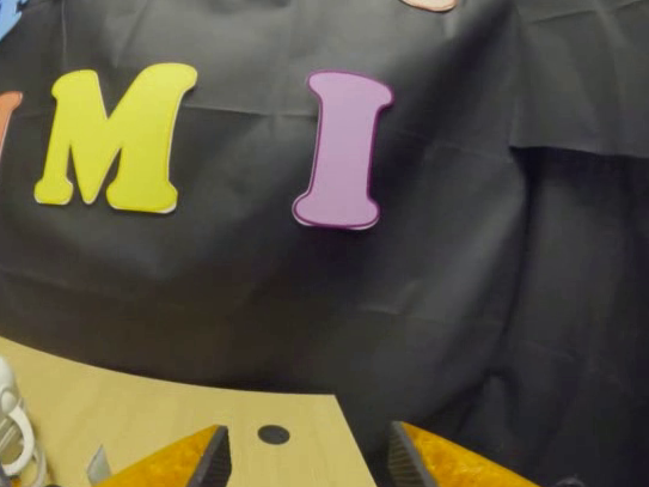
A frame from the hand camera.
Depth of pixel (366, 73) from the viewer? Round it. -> 71 centimeters
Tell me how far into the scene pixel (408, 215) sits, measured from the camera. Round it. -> 77 centimeters
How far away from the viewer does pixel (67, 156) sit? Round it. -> 66 centimeters
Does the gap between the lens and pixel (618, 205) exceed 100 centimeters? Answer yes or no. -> no
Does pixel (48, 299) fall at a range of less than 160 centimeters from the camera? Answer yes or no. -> yes
